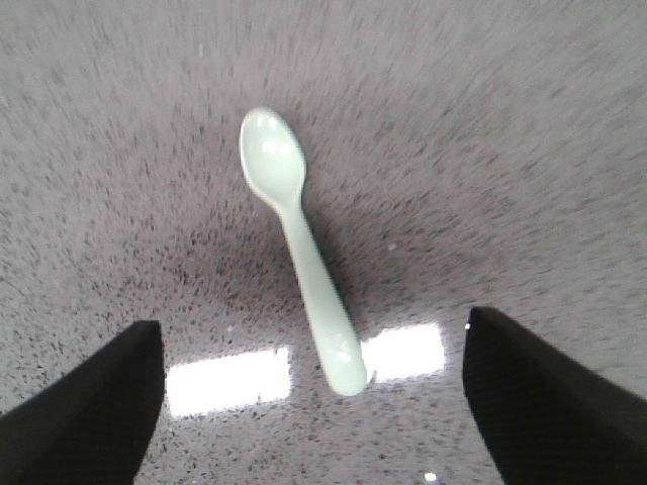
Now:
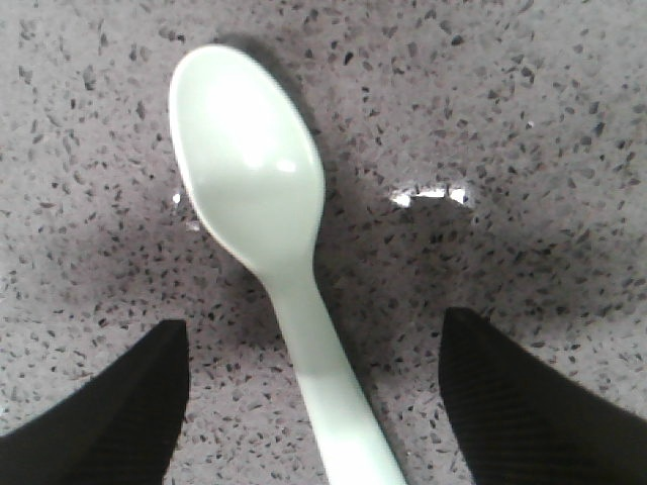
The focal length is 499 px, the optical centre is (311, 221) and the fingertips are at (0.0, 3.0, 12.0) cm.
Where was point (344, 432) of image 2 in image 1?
[319, 295]
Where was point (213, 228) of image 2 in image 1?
[254, 184]
